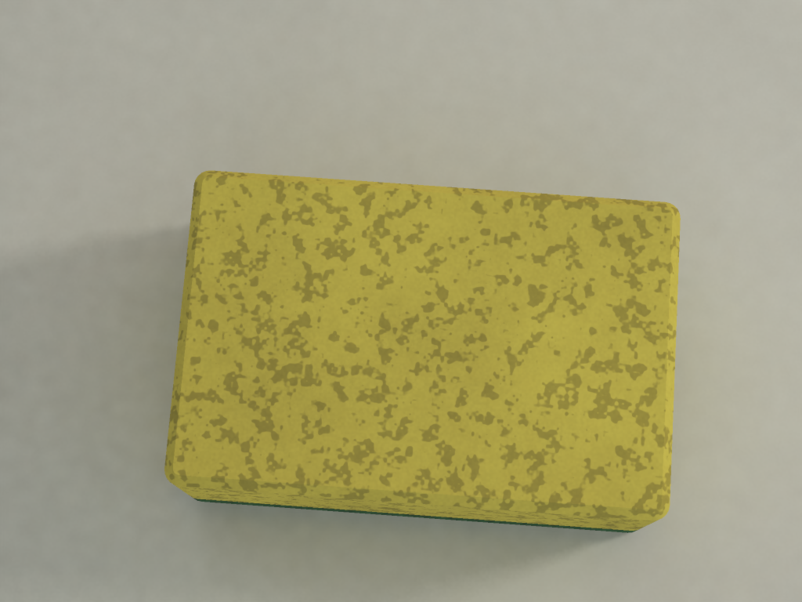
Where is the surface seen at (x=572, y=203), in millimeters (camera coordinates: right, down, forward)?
(36, -21, 334)

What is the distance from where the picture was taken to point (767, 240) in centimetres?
37.3

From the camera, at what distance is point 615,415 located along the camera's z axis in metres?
0.33

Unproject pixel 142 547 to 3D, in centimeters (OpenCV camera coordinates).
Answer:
(-5.9, 5.6, 35.9)

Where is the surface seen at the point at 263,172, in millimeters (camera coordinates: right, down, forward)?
(-33, -31, 377)

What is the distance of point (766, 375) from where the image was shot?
0.37 meters

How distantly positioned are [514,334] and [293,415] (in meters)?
0.05

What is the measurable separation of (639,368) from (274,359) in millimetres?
75

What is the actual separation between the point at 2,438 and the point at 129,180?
0.07 metres

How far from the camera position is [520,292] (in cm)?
33.0

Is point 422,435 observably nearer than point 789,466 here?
Yes

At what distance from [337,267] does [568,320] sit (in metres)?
0.05

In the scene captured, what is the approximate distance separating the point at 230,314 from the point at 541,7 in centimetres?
11.7

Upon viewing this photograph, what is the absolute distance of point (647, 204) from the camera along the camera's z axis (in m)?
0.34

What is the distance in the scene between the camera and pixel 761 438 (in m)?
0.36

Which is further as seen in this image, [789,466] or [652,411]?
[789,466]

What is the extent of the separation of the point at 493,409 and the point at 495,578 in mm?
51

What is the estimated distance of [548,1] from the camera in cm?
38.6

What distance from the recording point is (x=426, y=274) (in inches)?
13.03

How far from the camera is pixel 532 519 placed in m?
0.34
